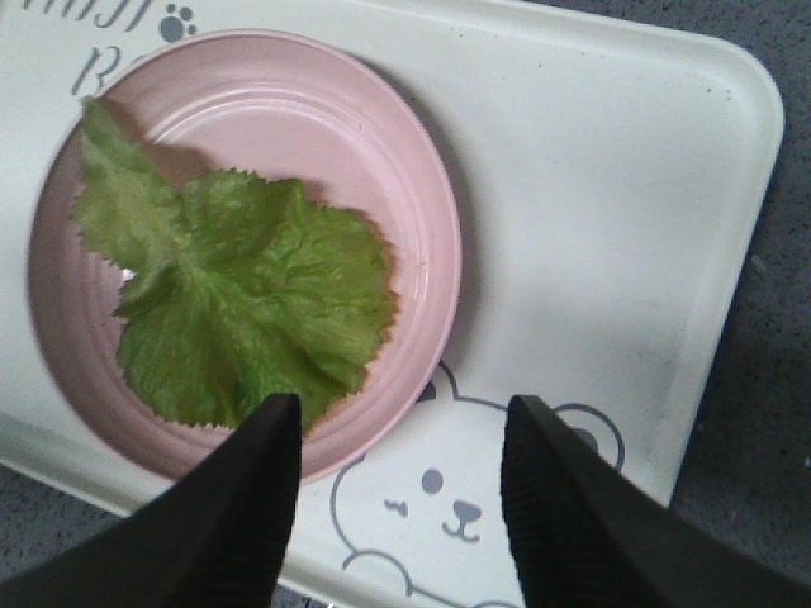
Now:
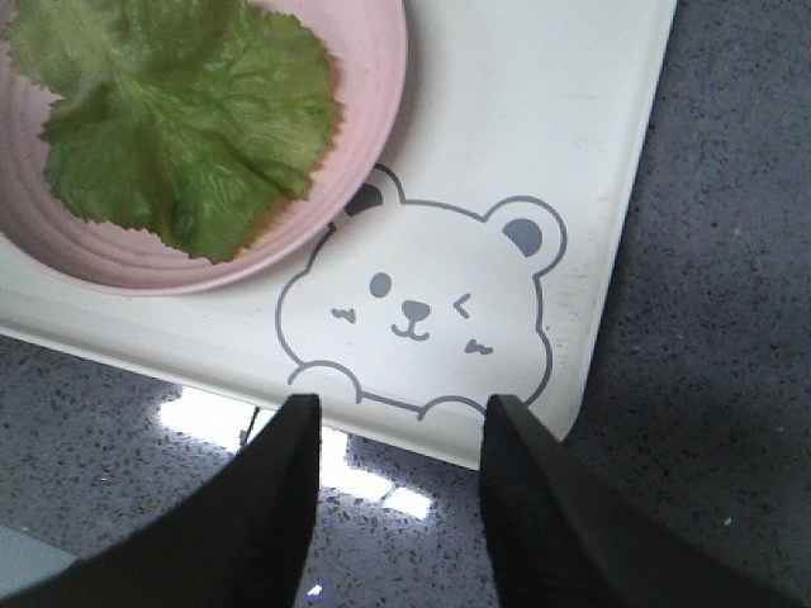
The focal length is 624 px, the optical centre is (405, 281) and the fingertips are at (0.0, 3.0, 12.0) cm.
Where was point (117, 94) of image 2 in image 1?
[181, 274]
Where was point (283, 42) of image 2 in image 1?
[338, 238]
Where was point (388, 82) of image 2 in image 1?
[445, 276]
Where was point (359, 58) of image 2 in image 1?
[414, 248]
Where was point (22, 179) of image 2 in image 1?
[97, 349]
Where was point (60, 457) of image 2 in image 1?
out of view
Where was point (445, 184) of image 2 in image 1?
[499, 383]
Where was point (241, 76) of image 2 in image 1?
[298, 272]
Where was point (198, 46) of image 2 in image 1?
[256, 240]
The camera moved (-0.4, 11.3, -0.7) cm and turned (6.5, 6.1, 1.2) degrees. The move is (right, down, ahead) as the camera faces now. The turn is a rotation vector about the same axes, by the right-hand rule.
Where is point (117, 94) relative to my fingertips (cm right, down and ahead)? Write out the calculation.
In image 1: (181, 274)
Lens distortion: small
With the camera's turn undone = (181, 274) rotated by (-6.5, -6.1, -1.2) degrees = (102, 352)
Parallax in y = 352 - 94 = 258 px
Pixels from centre = 352 - 281 = 71 px
Depth = (focal length * move down - pixels from centre * move ahead) / parallax = (624 * 11.3 - 71 * (-0.7)) / 258 = (7051.2 - (-49.7)) / 258 = 7100.9 / 258 = 27.5 cm
Right of the camera = (x - centre x) * depth / focal length = (117 - 405) * 27.5 / 624 = -12.7 cm
Down from the camera = (y - centre y) * depth / focal length = (94 - 281) * 27.5 / 624 = -8.2 cm
Offset = (right, down, depth) - fingertips = (-12.7, -8.2, 27.5) - (0.0, 3.0, 12.0) = (-12.7, -11.2, 15.5) cm
Would the fingertips close on that exact spot? no
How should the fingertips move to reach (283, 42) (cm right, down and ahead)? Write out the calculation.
In image 1: (338, 238)
Lens distortion: small
With the camera's turn undone = (338, 238) rotated by (-6.5, -6.1, -1.2) degrees = (270, 311)
Parallax in y = 311 - 42 = 269 px
Pixels from centre = 311 - 281 = 30 px
Depth = (focal length * move down - pixels from centre * move ahead) / parallax = (624 * 11.3 - 30 * (-0.7)) / 269 = (7051.2 - (-21)) / 269 = 7072.2 / 269 = 26.3 cm
Right of the camera = (x - centre x) * depth / focal length = (283 - 405) * 26.3 / 624 = -5.1 cm
Down from the camera = (y - centre y) * depth / focal length = (42 - 281) * 26.3 / 624 = -10.1 cm
Offset = (right, down, depth) - fingertips = (-5.1, -10.1, 26.3) - (0.0, 3.0, 12.0) = (-5.1, -13.1, 14.3) cm
Would the fingertips close on that exact spot? no
